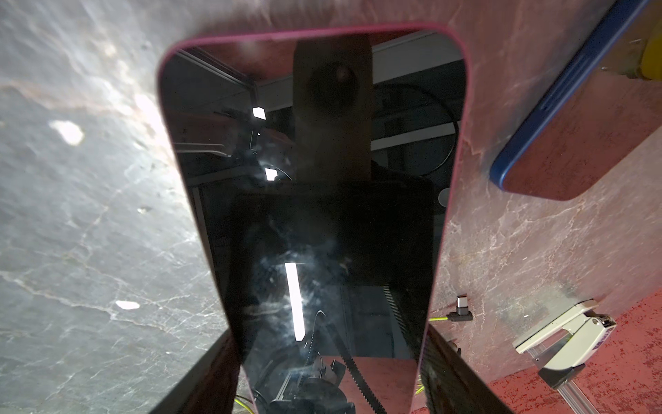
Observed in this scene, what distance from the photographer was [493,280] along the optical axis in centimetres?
19.6

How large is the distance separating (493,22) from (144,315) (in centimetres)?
18.1

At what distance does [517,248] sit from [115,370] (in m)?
0.28

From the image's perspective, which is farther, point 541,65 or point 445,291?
point 445,291

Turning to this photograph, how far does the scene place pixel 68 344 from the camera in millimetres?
114

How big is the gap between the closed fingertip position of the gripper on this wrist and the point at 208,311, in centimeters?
7.2

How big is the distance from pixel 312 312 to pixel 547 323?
0.45 meters

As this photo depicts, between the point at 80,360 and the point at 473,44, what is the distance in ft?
0.74

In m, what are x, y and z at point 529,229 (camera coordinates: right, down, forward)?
(0.136, 0.016, 0.157)

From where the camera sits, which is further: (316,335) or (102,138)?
(316,335)

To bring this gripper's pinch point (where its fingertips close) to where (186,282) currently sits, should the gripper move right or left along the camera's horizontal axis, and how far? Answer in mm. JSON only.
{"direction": "left", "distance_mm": 66}

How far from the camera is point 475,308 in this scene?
9.05 inches

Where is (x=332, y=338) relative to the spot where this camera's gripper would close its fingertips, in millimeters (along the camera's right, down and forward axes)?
(1, -4, -8)

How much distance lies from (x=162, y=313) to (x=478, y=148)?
0.548 ft

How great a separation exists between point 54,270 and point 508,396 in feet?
3.07

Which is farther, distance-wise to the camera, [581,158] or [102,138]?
[581,158]

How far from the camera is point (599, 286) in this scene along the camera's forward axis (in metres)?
0.29

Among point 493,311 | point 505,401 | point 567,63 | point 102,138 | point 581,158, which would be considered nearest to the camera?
point 102,138

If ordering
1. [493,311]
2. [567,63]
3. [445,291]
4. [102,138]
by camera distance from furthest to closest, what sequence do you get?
[493,311] > [445,291] > [567,63] > [102,138]

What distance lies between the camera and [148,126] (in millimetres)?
65

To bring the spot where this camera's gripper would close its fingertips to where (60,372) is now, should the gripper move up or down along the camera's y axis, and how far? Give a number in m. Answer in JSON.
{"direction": "down", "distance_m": 0.035}

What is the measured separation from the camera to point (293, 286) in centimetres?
7.7

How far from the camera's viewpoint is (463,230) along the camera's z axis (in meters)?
0.14

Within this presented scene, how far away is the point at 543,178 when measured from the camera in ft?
0.37

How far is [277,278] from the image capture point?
2.99 inches

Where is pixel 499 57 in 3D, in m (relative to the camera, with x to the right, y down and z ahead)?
(0.058, -0.047, 0.078)

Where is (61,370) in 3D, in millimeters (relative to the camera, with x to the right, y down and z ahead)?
(-145, 84, 125)
